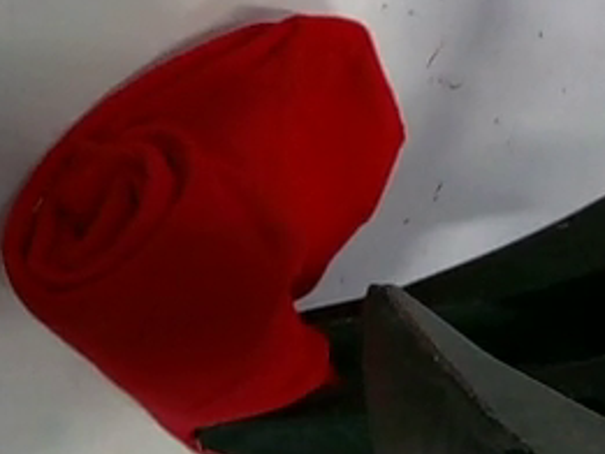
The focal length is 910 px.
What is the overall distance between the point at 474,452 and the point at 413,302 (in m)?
0.045

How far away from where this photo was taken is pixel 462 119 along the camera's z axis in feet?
0.941

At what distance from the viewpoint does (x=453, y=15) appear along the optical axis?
0.257 meters

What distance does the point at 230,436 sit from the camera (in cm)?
19.7

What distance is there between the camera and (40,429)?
19.7 centimetres

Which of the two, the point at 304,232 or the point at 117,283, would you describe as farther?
the point at 304,232

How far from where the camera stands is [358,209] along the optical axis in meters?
0.222

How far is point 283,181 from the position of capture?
0.617ft

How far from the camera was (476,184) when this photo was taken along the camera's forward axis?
1.033 ft

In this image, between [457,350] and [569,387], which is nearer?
[457,350]

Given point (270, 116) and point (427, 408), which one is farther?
point (270, 116)

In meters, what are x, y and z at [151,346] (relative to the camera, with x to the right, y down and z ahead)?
(-0.028, 0.022, 0.166)

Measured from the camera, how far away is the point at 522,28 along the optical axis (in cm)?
29.3

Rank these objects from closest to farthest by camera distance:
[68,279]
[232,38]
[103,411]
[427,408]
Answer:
[427,408] → [68,279] → [232,38] → [103,411]

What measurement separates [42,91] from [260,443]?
0.089 m

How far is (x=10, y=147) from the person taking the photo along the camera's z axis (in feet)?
0.521

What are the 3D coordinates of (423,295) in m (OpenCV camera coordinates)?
(0.026, 0.015, 0.205)

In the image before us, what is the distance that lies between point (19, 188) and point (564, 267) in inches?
4.40

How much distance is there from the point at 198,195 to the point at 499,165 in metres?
0.184

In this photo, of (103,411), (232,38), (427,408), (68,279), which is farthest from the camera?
(103,411)

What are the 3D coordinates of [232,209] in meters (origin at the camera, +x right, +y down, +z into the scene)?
(-0.013, -0.003, 0.167)

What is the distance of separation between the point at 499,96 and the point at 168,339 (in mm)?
172

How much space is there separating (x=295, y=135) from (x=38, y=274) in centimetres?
6.3
